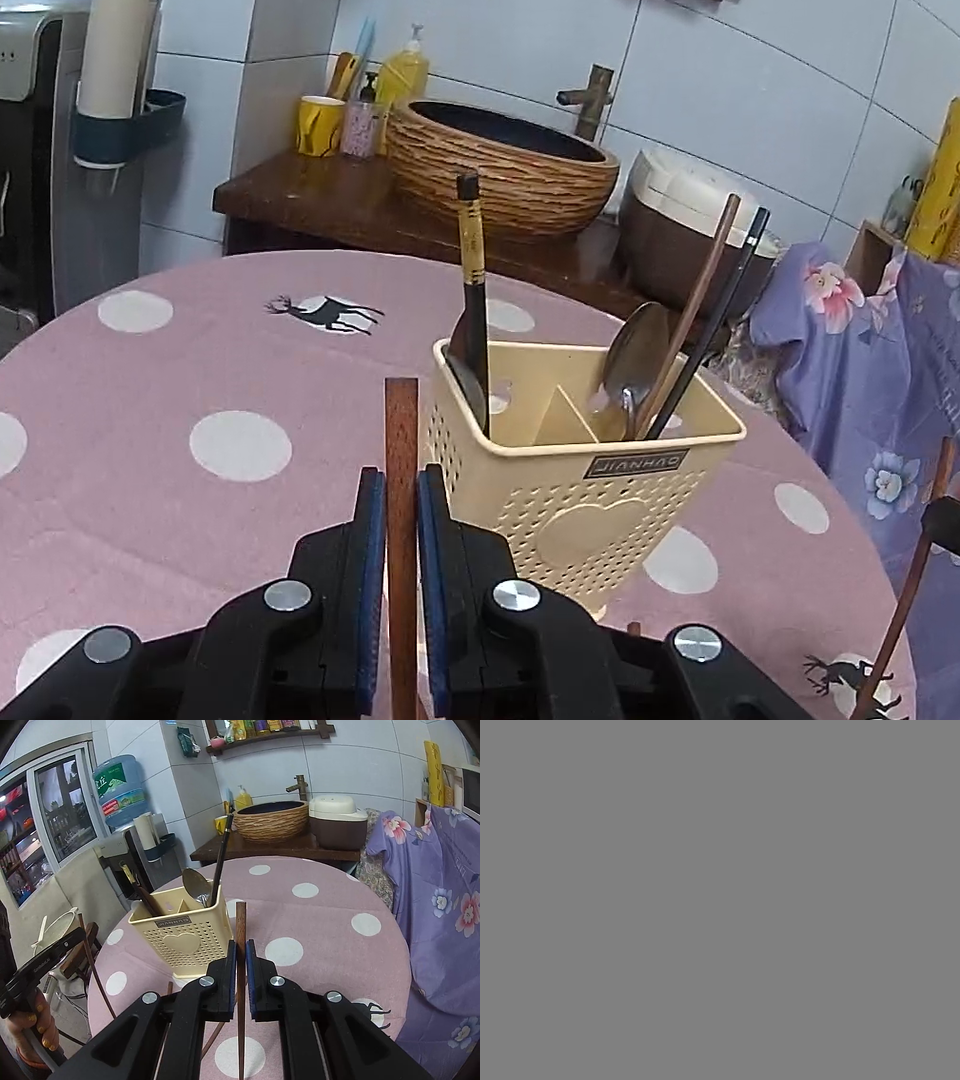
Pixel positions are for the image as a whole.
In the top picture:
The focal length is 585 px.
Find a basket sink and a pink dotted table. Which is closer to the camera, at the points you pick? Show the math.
Basket sink: at (497, 173), depth ≈ 76.1 cm
Pink dotted table: at (135, 382), depth ≈ 40.9 cm
Compare the depths: 40.9 < 76.1
Answer: pink dotted table
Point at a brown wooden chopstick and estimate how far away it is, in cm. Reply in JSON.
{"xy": [402, 440], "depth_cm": 11.6}
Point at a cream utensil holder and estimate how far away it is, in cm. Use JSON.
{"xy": [582, 468], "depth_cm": 21.2}
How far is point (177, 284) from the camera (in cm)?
54.4
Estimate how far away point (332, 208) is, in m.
0.81
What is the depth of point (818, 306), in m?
0.71
